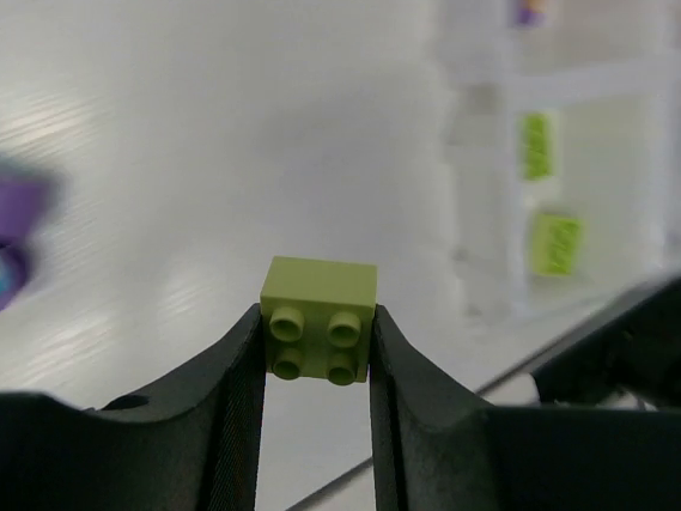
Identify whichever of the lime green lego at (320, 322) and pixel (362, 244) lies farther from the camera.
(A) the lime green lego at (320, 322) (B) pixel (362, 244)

(B)

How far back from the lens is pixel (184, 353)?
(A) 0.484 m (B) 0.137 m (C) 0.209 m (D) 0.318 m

(D)

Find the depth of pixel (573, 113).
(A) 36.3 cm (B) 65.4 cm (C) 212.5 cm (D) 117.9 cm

(A)

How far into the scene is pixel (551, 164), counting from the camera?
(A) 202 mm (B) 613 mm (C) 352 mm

(C)

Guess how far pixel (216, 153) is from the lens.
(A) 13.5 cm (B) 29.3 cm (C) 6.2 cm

(B)

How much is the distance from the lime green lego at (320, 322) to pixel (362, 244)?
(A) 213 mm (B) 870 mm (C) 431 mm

(A)

